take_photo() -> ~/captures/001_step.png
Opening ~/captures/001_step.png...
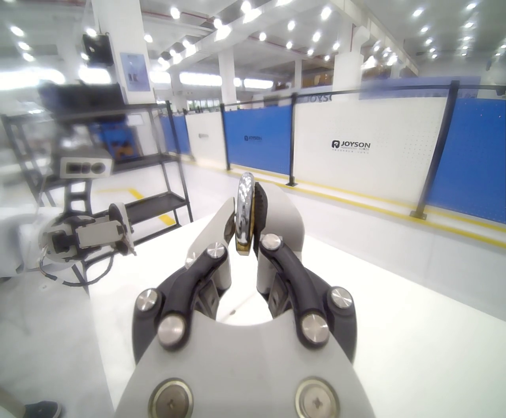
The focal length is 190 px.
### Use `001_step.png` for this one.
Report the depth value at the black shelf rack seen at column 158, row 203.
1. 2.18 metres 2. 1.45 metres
2. 1.45 metres

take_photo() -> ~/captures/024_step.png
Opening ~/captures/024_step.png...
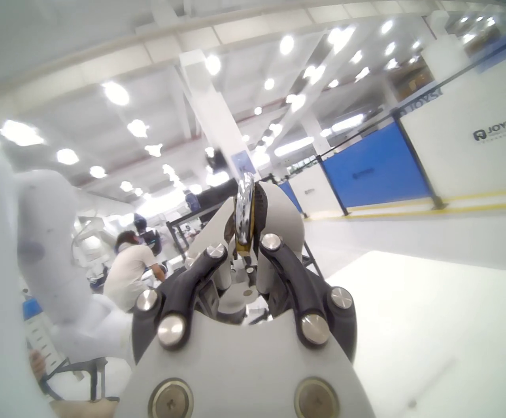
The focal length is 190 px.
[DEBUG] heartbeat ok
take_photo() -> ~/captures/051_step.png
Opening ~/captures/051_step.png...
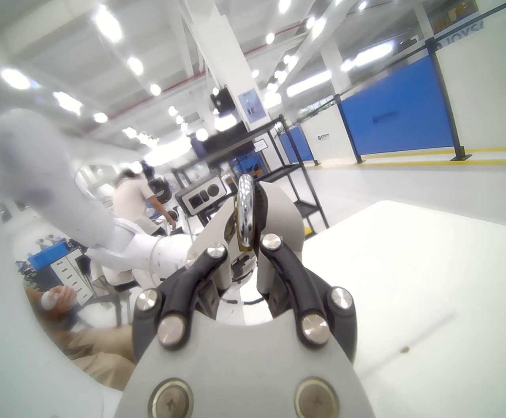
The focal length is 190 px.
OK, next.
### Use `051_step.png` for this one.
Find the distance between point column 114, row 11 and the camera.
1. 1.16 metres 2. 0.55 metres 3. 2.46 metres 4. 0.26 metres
3. 2.46 metres

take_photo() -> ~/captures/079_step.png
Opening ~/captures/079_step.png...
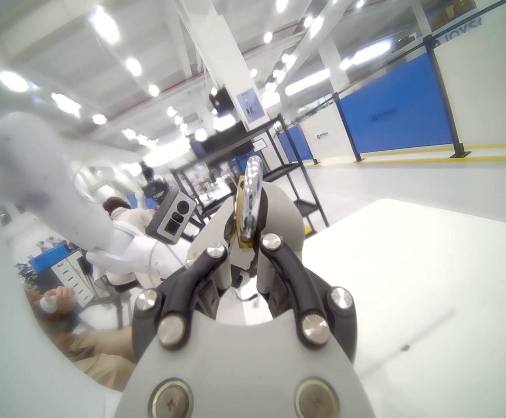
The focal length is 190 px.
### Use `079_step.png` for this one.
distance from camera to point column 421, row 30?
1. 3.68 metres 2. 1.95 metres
1. 3.68 metres

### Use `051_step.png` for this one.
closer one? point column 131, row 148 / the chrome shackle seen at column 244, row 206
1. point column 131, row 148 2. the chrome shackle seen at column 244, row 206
2. the chrome shackle seen at column 244, row 206

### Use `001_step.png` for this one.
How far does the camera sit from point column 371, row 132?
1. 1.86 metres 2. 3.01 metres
1. 1.86 metres

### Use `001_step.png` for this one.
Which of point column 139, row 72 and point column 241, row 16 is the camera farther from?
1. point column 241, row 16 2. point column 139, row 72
1. point column 241, row 16

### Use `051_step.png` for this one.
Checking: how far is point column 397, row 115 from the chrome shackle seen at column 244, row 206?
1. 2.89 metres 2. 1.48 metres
1. 2.89 metres

